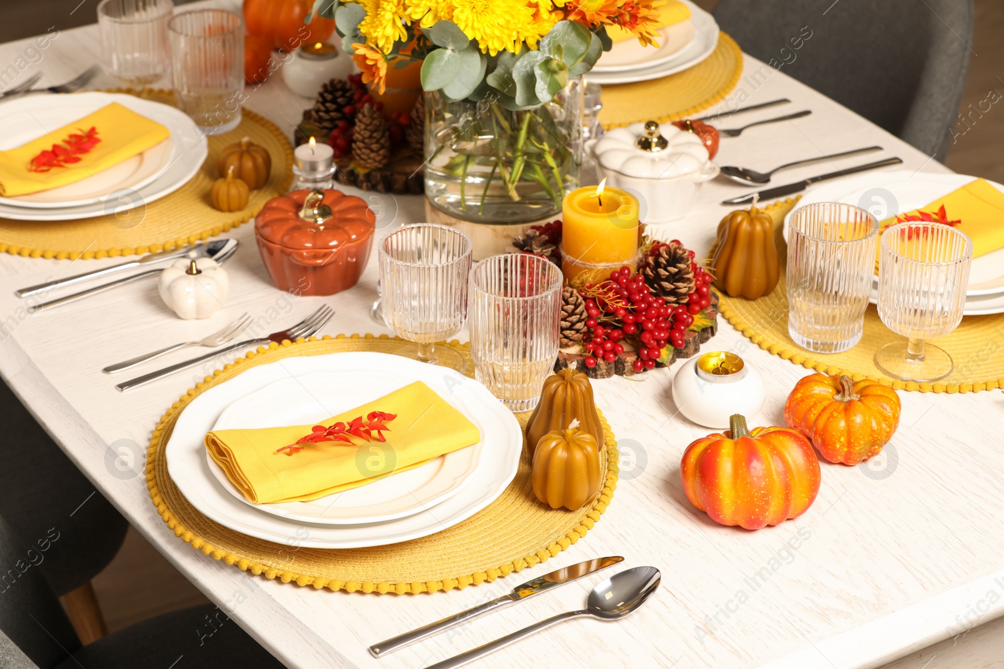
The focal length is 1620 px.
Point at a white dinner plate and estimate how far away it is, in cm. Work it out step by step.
Location: (346, 537)
Opposite edges: (168, 458), (520, 443)
Size in the image = √((520 − 168)² + (458 − 443)²) = 352 px
True size ≈ 27.1 cm
Distance from the camera = focal length × true size / size in the image = 1620 × 27.1 / 352 = 124.7 cm
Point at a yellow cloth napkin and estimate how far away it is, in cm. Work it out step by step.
Location: (341, 458)
Opposite edges: (226, 471), (473, 423)
Size in the image = √((473 − 226)² + (471 − 423)²) = 252 px
True size ≈ 19.2 cm
Distance from the camera = focal length × true size / size in the image = 1620 × 19.2 / 252 = 123.4 cm
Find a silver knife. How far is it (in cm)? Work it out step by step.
Location: (498, 604)
Opposite edges: (369, 652), (619, 556)
Size in the image = √((619 − 369)² + (652 − 556)²) = 268 px
True size ≈ 19.3 cm
Distance from the camera = focal length × true size / size in the image = 1620 × 19.3 / 268 = 116.7 cm
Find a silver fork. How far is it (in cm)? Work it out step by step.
Location: (276, 336)
Opposite edges: (115, 388), (332, 314)
Size in the image = √((332 − 115)² + (388 − 314)²) = 229 px
True size ≈ 20.5 cm
Distance from the camera = focal length × true size / size in the image = 1620 × 20.5 / 229 = 145.0 cm
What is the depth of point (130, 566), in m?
2.250
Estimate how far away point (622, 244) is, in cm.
140.5
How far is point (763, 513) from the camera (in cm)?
121.2
